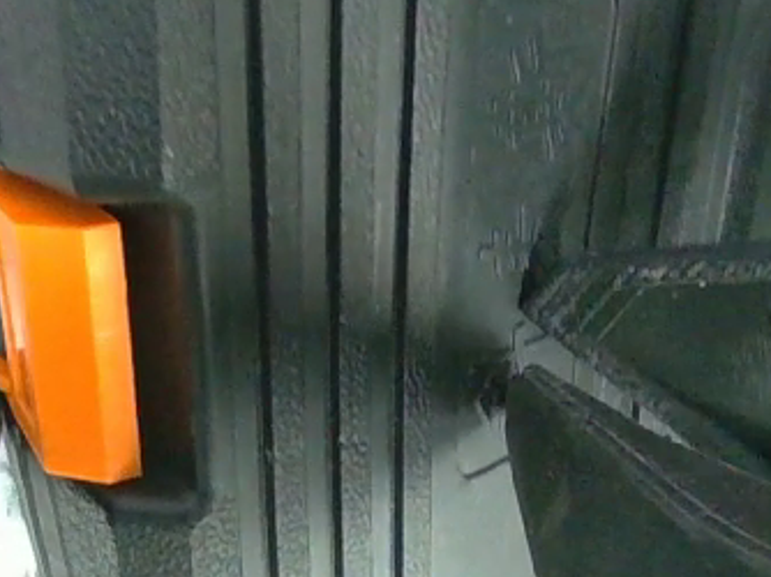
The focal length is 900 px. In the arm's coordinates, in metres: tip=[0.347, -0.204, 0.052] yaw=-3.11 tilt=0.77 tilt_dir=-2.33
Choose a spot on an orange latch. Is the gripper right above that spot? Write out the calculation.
Orange latch: pixel (47, 275)
Going straight down, the gripper lands at: (249, 382)
Error right in the picture ≈ -0.039 m
Error up in the picture ≈ 0.033 m
Picture right, in the arm's axes = (cos(yaw), sin(yaw)) = (cos(-3.11), sin(-3.11)) = (-1.000, -0.032)
Picture up, in the arm's axes = (-sin(yaw), cos(yaw)) = (0.032, -1.000)
Move = error right * picture right + error up * picture up = -0.039 * (-1.000, -0.032) + 0.033 * (0.032, -1.000) = (0.040, -0.032) m
Target = tip + move = (0.347, -0.204) + (0.040, -0.032) = (0.387, -0.236) m
Distance to move = sqrt(0.040^2 + (-0.032)^2) = 0.051 m
Lined up (within 0.02 m)? 0.051 >= 0.02, so no
